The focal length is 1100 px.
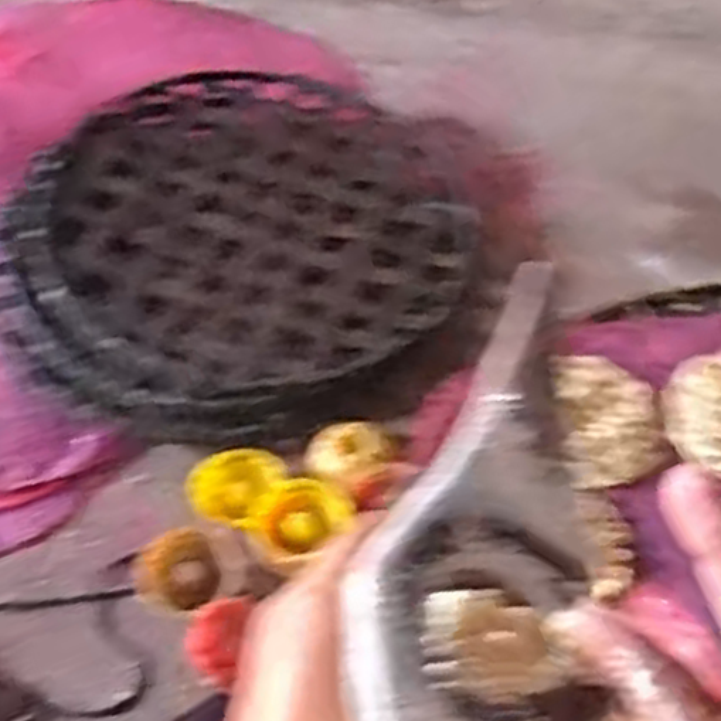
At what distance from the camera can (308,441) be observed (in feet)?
2.696

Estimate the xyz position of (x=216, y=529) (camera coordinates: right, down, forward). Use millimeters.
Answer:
(-100, 116, 745)

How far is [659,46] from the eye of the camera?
1.117 metres

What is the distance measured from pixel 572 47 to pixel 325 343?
0.486 m

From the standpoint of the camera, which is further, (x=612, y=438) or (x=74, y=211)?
(x=74, y=211)

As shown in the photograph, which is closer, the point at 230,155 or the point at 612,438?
the point at 612,438

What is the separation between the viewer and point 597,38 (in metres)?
1.132

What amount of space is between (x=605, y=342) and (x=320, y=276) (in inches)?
13.88

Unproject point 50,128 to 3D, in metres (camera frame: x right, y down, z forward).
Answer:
(-0.286, -0.212, 1.025)

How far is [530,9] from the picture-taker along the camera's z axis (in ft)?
3.733

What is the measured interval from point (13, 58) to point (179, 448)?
1.607 feet

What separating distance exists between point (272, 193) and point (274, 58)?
240 mm

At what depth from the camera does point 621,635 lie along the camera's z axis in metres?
0.260

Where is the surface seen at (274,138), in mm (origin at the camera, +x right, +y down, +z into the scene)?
(-77, -193, 990)

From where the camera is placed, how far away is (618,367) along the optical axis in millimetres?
582

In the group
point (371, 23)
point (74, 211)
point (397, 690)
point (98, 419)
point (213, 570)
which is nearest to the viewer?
point (397, 690)

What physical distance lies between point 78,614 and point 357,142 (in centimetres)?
49.1

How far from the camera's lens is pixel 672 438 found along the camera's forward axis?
56.0cm

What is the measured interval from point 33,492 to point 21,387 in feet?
0.267

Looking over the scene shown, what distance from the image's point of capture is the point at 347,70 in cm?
115.3

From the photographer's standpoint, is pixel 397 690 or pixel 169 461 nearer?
pixel 397 690

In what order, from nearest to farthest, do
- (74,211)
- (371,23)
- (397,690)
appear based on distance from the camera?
(397,690)
(74,211)
(371,23)

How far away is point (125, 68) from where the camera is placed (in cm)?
110.0
